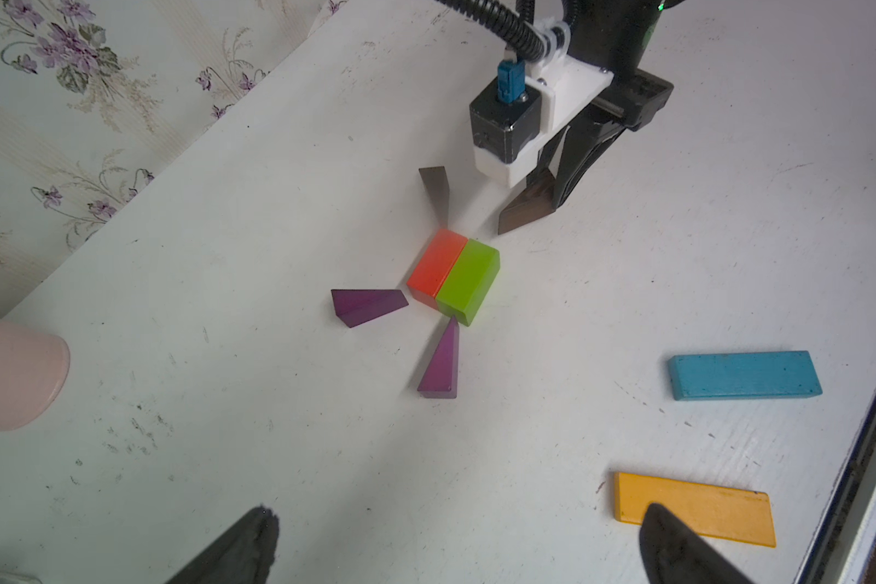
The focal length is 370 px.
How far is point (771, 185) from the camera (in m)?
0.325
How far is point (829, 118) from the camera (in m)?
0.341
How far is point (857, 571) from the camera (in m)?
0.227
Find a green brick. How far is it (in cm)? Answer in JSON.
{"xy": [462, 294], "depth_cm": 30.1}
